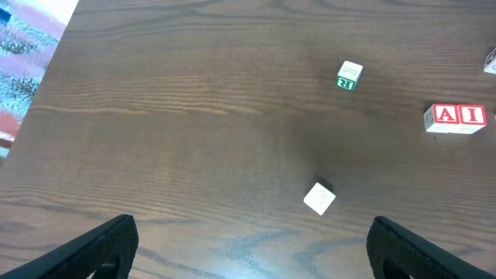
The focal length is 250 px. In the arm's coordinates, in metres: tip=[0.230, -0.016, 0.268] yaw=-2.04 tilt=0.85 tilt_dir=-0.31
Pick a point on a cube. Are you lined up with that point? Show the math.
Cube: at (350, 72)
Spot straight below the gripper: (283, 238)
Offset right in the picture ≈ 0.114 m
Offset up in the picture ≈ 0.238 m
Picture right, in the arm's axes = (cos(yaw), sin(yaw)) = (cos(-2.04), sin(-2.04)) = (-0.452, -0.892)
Picture up, in the arm's axes = (-sin(yaw), cos(yaw)) = (0.892, -0.452)
Move = offset right · picture right + offset up · picture up = 0.114 · (-0.452, -0.892) + 0.238 · (0.892, -0.452) = (0.161, -0.209) m
Target = tip + move = (0.230, -0.016) + (0.161, -0.209) = (0.391, -0.225) m
Length of the move = √(0.161² + (-0.209)²) = 0.264 m
Lined up (within 0.02 m)? 0.264 ≥ 0.02, so no
